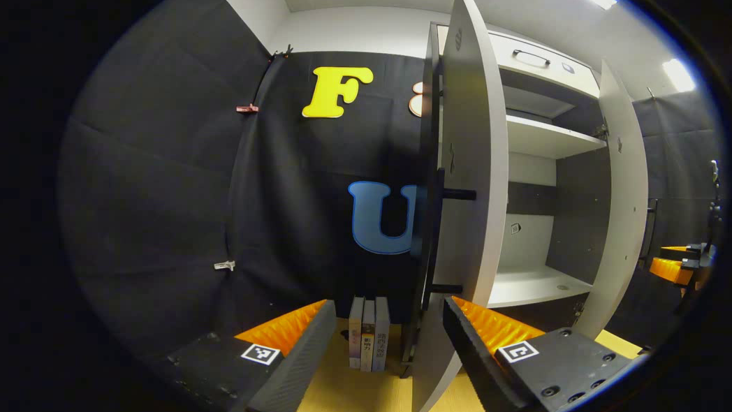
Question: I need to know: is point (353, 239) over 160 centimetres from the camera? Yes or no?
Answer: no

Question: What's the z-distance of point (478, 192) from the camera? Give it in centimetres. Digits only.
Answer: 17.1

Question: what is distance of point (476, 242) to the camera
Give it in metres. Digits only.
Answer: 0.165

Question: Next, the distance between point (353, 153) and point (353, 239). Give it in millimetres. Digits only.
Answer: 387

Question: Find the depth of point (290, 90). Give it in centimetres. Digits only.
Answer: 82.8

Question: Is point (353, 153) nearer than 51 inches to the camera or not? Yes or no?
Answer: yes

